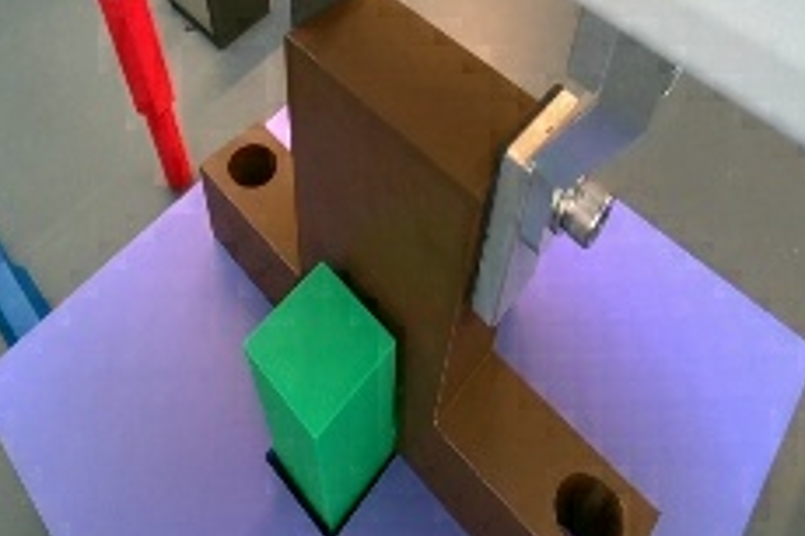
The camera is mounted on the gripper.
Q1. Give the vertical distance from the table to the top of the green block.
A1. ~10.8 cm

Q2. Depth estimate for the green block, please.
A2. ~14.4 cm

